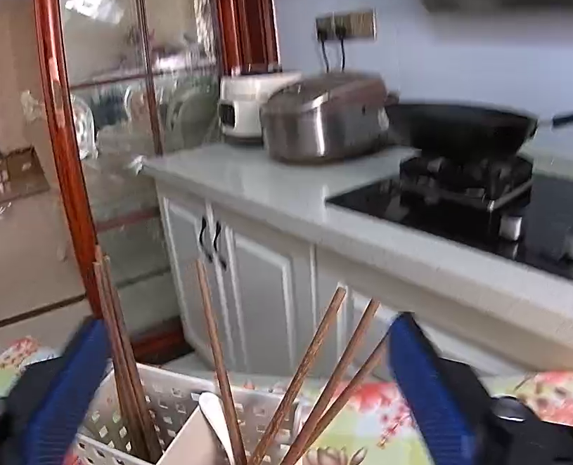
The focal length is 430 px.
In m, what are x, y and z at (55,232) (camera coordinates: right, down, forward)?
(-1.774, 0.012, 3.019)

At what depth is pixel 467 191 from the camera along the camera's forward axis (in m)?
0.696

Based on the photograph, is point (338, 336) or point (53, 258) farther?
point (53, 258)

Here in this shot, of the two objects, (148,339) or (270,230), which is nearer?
(270,230)

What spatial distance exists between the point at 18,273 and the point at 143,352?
1.472m

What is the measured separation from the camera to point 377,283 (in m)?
0.632

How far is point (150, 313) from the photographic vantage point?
1.560 m

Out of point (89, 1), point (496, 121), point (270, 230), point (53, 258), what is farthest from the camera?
point (53, 258)

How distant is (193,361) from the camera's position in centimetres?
154.1

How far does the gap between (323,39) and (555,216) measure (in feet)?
3.113

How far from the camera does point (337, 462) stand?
1.179ft

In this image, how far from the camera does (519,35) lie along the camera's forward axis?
2.624 feet

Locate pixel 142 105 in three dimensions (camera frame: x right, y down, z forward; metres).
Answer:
(-0.479, -0.426, 1.355)

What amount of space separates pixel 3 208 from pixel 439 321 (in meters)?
4.355

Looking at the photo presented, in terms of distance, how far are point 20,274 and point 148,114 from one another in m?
1.717

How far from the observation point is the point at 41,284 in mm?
2265

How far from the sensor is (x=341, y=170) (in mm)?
931
